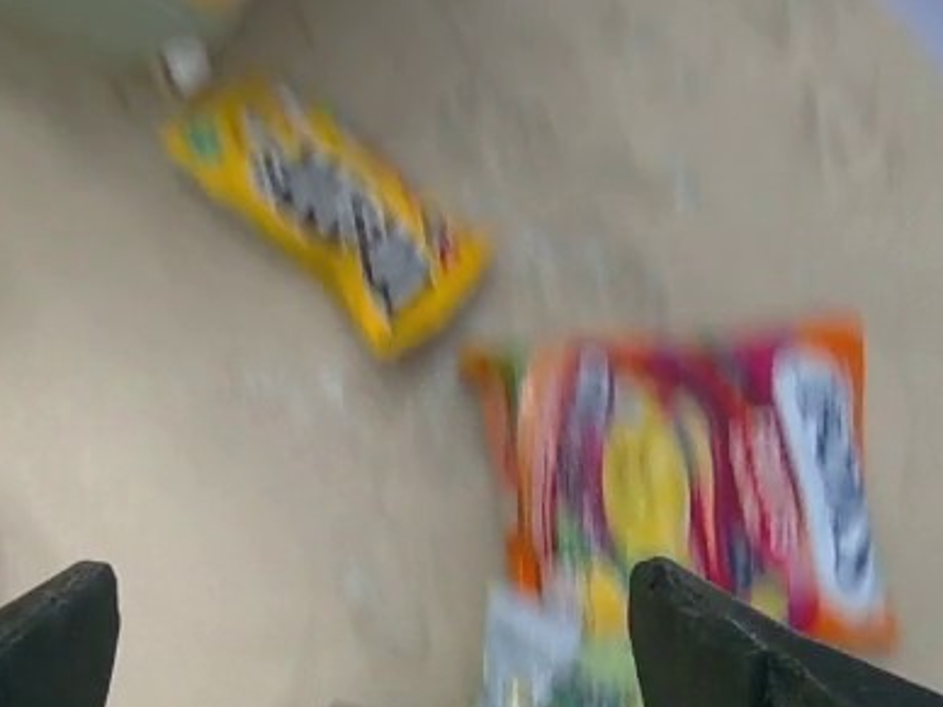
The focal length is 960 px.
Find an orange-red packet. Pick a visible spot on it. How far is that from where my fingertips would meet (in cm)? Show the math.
Where the fingertips would meet: pixel (370, 578), depth ≈ 15.0 cm
Orange-red packet: pixel (706, 453), depth ≈ 33.8 cm
Forward = object depth − fingertip depth = 33.8 − 15.0 = 18.8 cm
Right of the fingertips ≈ 11.7 cm
Down from the fingertips ≈ -2.4 cm
Straight-line distance = √(forward² + right² + down²) = √(18.8² + 11.7² + (-2.4)²) = 22.3 cm
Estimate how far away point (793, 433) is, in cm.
34.3
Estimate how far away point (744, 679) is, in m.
0.103
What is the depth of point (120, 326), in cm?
35.6
